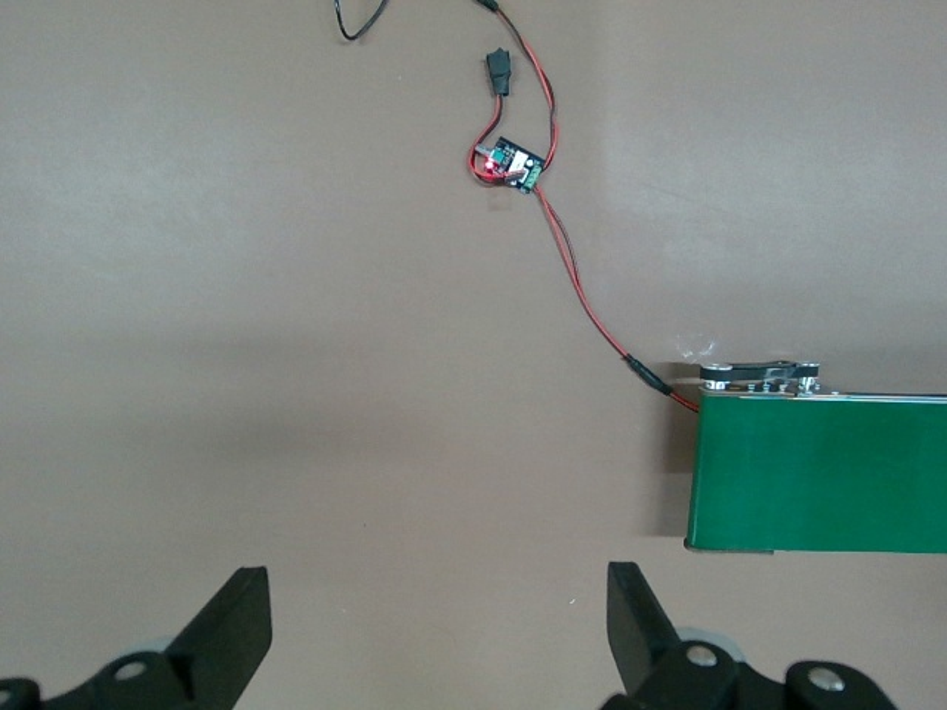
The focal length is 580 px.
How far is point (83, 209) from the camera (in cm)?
55.2
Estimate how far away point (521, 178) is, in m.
0.541
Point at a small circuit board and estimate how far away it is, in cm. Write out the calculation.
Position in the image: (508, 159)
Endpoints: (490, 152), (538, 178)
Apparent size = sqrt((538 - 490)^2 + (178 - 152)^2) = 55 px
Physical size: about 5.1 cm
Distance from the camera = focal length * physical size / apparent size = 580 * 5.1 / 55 = 53.8 cm
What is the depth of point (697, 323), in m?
0.572
